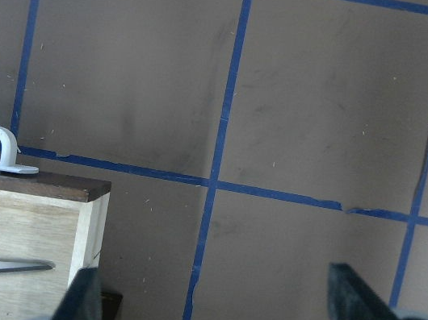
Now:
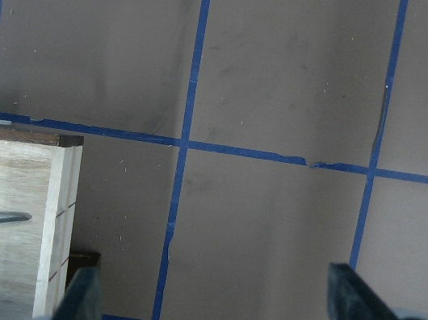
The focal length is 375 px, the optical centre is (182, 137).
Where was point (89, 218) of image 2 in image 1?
[112, 257]
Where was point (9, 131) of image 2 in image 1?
[37, 186]
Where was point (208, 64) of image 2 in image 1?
[240, 103]
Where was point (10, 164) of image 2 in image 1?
[35, 209]
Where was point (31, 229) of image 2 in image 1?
[55, 278]
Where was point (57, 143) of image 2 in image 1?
[86, 200]
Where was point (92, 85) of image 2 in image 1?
[120, 122]
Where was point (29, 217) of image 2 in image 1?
[53, 266]
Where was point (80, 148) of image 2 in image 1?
[107, 196]
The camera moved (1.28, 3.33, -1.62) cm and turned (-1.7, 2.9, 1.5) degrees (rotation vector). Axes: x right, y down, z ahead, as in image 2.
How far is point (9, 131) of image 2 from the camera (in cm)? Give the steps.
In image 1: (37, 186)
Lens distortion: small
With the camera's turn undone = (37, 186) rotated by (1.7, -2.9, -1.5) degrees = (17, 180)
Parallax in y = 180 - 131 = 49 px
Pixels from centre = 180 - 137 = 43 px
Depth = (focal length × move down - pixels from centre × move ahead) / parallax = (375 × 3.33 - 43 × (-1.62)) / 49 = (1248.75 - (-69.66)) / 49 = 1318.41 / 49 = 26.9 cm
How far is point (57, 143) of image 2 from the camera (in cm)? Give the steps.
In image 1: (86, 200)
Lens distortion: small
With the camera's turn undone = (86, 200) rotated by (1.7, -2.9, -1.5) degrees = (68, 192)
Parallax in y = 192 - 143 = 49 px
Pixels from centre = 192 - 137 = 55 px
Depth = (focal length × move down - pixels from centre × move ahead) / parallax = (375 × 3.33 - 55 × (-1.62)) / 49 = (1248.75 - (-89.1)) / 49 = 1337.85 / 49 = 27.3 cm
